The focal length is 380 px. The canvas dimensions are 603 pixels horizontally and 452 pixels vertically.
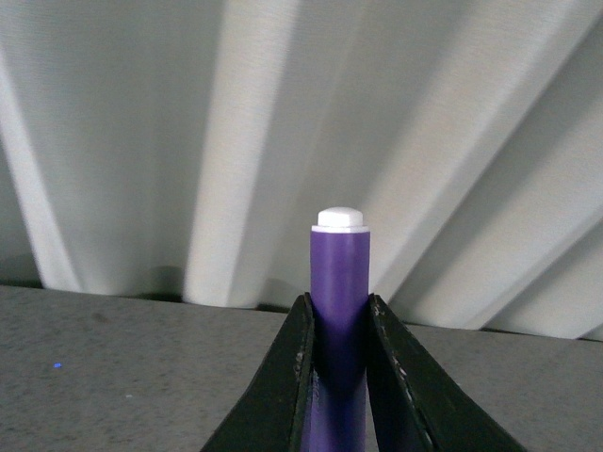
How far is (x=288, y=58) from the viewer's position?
8.89 inches

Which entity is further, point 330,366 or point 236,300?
point 236,300

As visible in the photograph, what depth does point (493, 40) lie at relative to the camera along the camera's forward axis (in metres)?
0.242

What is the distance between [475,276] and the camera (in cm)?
43.1

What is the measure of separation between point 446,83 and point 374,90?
5.5 cm

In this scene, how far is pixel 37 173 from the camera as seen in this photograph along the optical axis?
268mm

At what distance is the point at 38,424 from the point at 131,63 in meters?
0.283

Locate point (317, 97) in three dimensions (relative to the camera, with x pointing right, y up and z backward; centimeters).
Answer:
(1.2, 9.7, -27.3)

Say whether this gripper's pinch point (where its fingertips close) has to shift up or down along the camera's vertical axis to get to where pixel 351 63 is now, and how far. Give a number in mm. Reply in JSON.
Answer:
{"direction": "up", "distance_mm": 144}

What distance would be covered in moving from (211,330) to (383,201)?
0.220m

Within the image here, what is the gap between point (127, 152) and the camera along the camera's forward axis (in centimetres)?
30.0

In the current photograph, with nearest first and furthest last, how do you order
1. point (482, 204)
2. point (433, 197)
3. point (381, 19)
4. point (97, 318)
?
point (381, 19), point (433, 197), point (97, 318), point (482, 204)

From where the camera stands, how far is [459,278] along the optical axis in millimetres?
447

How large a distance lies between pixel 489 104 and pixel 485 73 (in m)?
0.021

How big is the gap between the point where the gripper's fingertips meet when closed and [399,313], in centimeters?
45.2

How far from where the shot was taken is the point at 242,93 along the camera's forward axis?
0.799ft

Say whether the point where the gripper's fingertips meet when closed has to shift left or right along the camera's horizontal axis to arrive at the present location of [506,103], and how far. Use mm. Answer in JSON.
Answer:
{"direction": "right", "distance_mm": 133}

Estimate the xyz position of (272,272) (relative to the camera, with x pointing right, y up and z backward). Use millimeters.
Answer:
(-32, -46, -420)

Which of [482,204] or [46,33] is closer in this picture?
[46,33]

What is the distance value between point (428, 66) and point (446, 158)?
70 mm

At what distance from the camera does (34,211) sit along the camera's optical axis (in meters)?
0.308

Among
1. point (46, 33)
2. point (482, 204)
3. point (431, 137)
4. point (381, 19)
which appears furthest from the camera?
point (482, 204)

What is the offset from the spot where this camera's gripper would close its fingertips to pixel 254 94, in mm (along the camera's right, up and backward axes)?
(-39, 109, -139)

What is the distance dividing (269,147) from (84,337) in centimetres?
25.4

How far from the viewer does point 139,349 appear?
1.169 feet

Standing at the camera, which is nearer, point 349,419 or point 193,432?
point 349,419

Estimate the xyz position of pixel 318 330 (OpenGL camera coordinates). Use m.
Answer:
(0.004, -0.024, -0.091)
